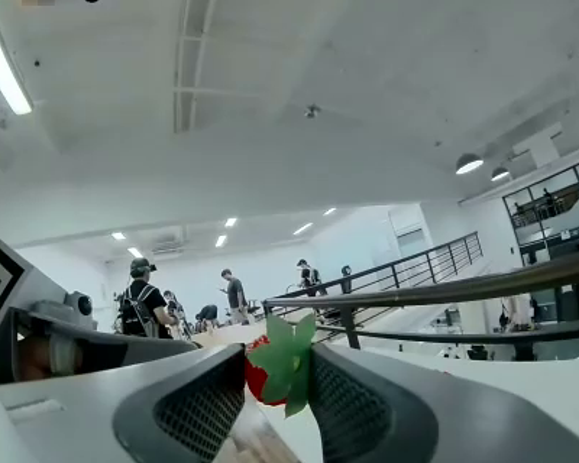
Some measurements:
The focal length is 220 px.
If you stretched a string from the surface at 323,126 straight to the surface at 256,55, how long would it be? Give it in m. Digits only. 2.0
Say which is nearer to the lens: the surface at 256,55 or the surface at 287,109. surface at 256,55
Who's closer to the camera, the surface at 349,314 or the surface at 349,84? surface at 349,314
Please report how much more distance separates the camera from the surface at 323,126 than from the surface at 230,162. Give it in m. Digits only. 0.9
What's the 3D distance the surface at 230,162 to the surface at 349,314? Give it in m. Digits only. 2.5
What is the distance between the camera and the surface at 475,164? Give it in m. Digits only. 3.2
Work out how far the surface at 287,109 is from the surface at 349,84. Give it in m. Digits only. 1.1
